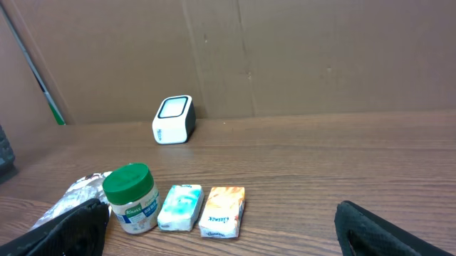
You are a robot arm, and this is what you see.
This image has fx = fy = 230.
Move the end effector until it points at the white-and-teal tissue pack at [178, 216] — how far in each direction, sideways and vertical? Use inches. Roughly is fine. left 3 / down 7
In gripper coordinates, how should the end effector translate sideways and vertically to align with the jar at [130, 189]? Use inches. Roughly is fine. left 5 / down 5
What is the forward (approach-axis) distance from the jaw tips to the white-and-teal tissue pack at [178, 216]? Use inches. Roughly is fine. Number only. 7
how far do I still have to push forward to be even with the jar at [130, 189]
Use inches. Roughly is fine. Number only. 7
